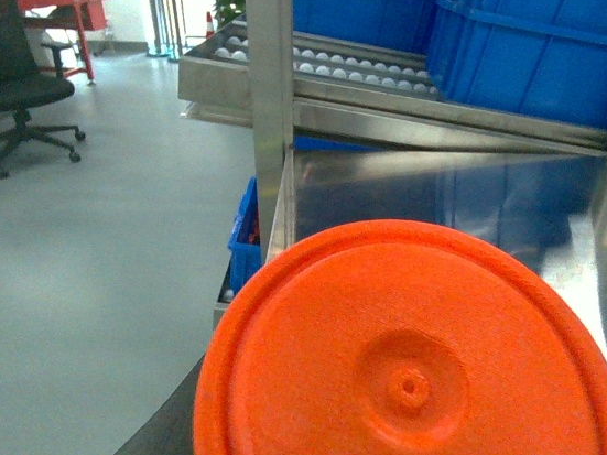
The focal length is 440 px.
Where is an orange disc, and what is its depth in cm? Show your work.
Location: (404, 361)
Endpoints: (210, 345), (596, 345)
Apparent span = 596 − 210 = 386 px
Real span ≈ 5.9 cm
Distance = focal length × real span / apparent span = 440 × 5.9 / 386 = 6.7 cm
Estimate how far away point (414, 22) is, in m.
1.17
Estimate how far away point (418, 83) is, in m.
1.04
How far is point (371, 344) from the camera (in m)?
0.07
